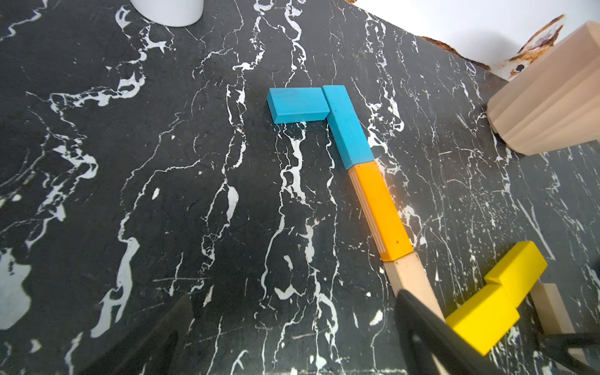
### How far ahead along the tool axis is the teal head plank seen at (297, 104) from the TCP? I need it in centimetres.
About 15.6 centimetres

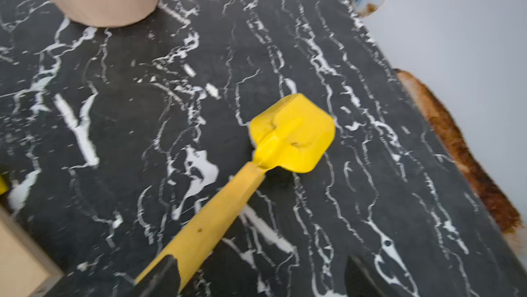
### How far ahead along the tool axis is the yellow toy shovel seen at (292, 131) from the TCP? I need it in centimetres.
About 10.4 centimetres

